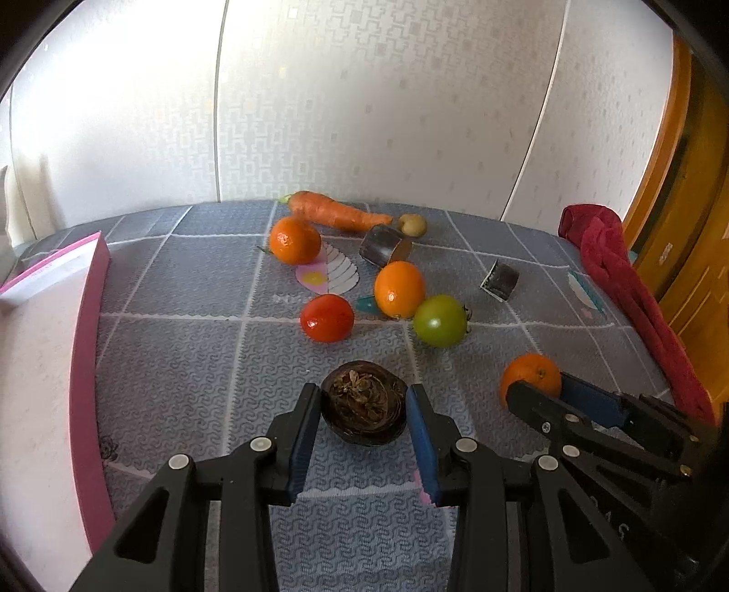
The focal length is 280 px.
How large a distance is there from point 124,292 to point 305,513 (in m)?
0.211

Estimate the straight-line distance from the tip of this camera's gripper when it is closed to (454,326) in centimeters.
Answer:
7.2

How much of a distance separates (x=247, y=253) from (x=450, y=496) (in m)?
0.224

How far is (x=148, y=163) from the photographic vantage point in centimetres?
22.4

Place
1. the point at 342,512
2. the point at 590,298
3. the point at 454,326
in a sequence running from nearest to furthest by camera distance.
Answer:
the point at 342,512
the point at 454,326
the point at 590,298

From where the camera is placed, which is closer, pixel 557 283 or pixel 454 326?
pixel 454 326

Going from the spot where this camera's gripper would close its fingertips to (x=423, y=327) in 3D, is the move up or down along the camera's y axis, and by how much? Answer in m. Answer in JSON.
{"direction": "up", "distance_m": 0.029}

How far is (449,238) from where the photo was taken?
0.293 metres

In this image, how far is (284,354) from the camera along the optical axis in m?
0.159

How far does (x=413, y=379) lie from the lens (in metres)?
0.161

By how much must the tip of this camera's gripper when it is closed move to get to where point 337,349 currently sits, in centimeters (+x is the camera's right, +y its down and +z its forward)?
(-1.4, -1.6, 3.7)

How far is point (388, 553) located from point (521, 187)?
45.0 centimetres

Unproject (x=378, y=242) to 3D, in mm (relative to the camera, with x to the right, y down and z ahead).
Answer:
(13, -58, 208)

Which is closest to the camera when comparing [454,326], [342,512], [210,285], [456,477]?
[456,477]

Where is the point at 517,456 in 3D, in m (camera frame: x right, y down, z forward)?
(0.091, 0.081, 0.131)

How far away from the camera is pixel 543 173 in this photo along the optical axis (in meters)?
0.319

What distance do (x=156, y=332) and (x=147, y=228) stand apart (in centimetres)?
16.6

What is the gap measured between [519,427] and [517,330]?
8.9 cm

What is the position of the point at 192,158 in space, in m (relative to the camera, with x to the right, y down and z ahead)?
(-0.197, -0.185, 0.241)

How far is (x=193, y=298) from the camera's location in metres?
0.176

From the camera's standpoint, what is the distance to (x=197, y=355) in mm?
146

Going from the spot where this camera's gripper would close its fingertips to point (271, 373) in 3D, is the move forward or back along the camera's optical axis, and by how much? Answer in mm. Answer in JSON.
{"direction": "forward", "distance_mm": 19}

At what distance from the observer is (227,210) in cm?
26.8

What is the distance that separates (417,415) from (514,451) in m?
0.087

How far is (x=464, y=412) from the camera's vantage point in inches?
5.84

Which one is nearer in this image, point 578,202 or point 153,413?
point 153,413

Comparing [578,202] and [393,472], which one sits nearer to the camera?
[393,472]
